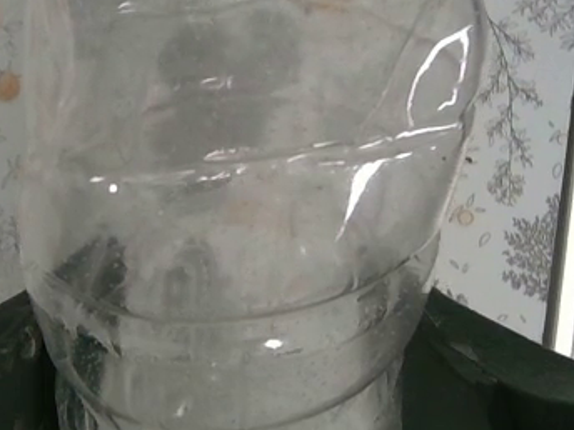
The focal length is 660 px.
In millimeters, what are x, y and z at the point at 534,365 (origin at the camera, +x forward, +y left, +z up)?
(83, -30, -18)

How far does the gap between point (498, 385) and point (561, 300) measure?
0.289 m

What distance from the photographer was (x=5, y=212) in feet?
1.288

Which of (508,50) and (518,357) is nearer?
(518,357)

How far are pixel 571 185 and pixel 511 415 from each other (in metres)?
0.308

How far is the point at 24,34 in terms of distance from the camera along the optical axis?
404 mm

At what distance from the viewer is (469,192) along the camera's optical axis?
1.150ft

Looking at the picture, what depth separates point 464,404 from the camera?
0.250 feet

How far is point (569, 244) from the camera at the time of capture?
0.341 metres

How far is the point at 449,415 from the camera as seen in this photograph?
0.082 metres

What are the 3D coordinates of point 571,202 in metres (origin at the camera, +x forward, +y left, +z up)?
(0.342, -0.143, 0.007)

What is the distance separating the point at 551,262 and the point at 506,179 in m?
0.047

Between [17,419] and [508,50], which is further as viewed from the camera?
[508,50]

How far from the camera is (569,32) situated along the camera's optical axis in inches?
13.84

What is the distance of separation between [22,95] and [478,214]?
28.1 centimetres

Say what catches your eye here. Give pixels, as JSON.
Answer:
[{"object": "clear bottle", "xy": [249, 190]}]

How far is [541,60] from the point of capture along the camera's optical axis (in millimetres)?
352

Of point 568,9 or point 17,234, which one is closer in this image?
point 568,9
